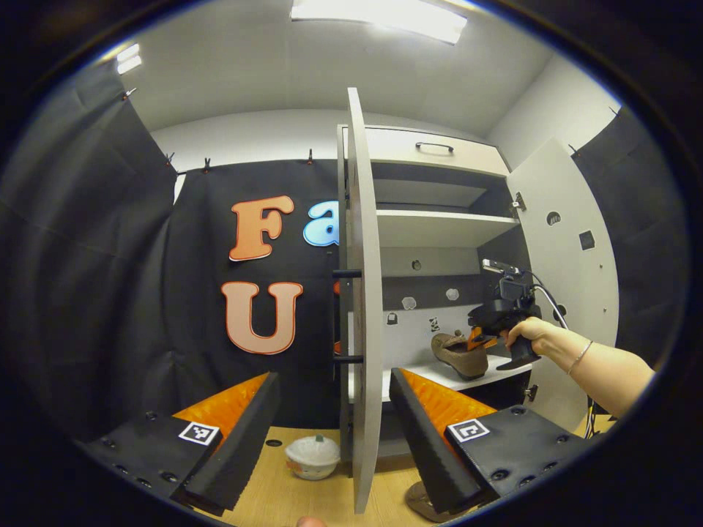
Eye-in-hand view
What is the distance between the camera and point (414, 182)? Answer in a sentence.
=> Relative to the camera, point (414, 182) sits at a depth of 0.641 m.
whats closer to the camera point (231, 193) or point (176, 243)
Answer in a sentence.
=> When point (231, 193) and point (176, 243) are compared by distance to the camera, the closer is point (176, 243).
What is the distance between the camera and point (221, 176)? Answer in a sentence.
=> From the viewpoint of this photo, point (221, 176) is 0.899 m away.
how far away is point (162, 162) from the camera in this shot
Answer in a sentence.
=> The depth of point (162, 162) is 0.671 m.
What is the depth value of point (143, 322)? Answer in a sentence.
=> The distance between the lens and point (143, 322) is 0.498 m.
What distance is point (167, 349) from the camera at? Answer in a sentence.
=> The camera is separated from point (167, 349) by 0.550 m.
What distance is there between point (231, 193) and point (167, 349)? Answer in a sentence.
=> The straight-line distance between point (231, 193) and point (167, 349) is 0.749 m.
